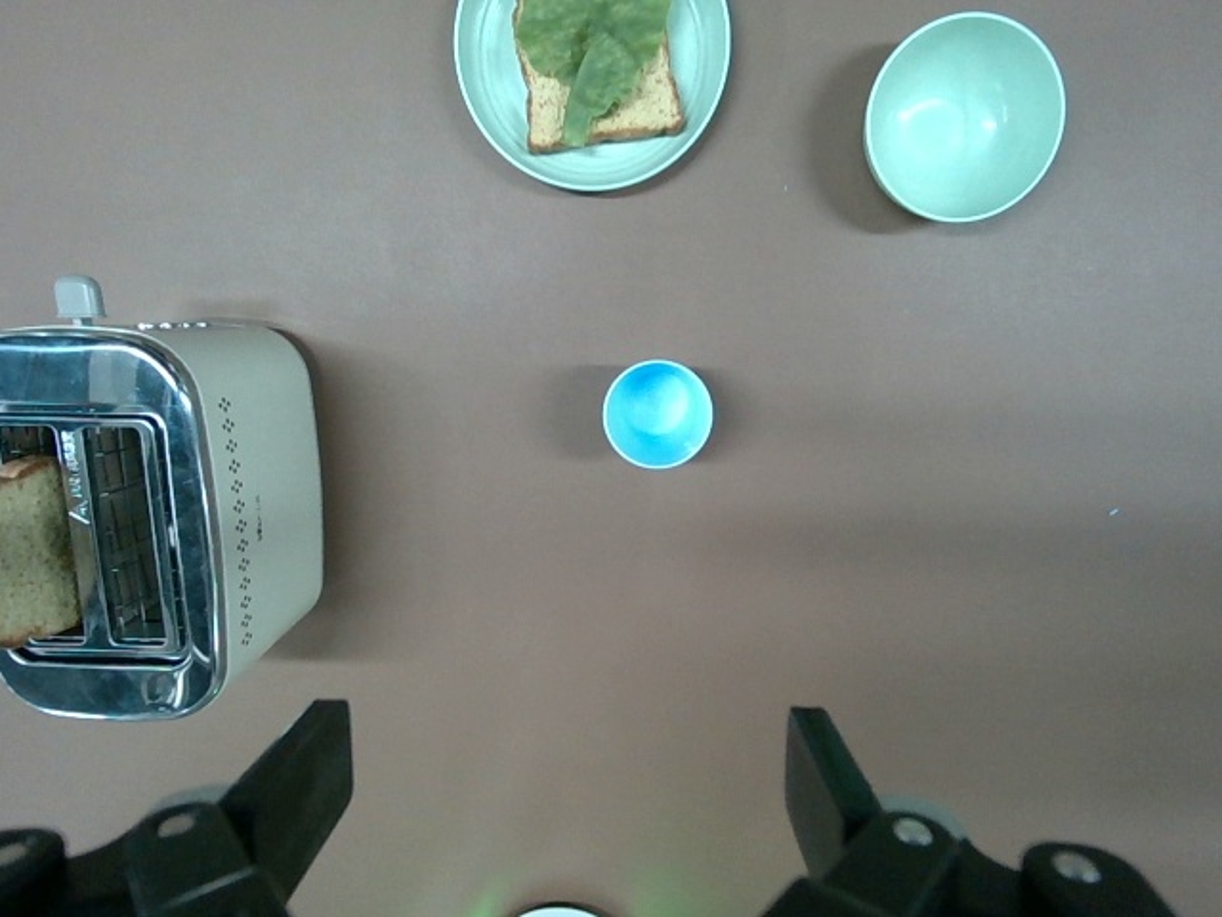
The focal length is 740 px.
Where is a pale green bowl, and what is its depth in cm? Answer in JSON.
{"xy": [965, 113], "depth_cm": 54.2}
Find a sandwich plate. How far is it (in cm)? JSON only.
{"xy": [485, 52], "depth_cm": 54.1}
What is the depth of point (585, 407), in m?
0.61
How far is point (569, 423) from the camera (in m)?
0.61
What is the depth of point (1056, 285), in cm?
57.7
